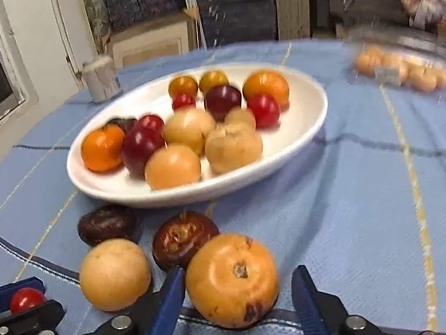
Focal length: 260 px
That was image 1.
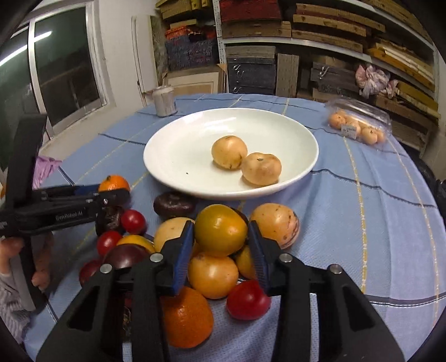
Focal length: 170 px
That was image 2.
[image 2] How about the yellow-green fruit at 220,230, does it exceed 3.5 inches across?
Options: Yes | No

No

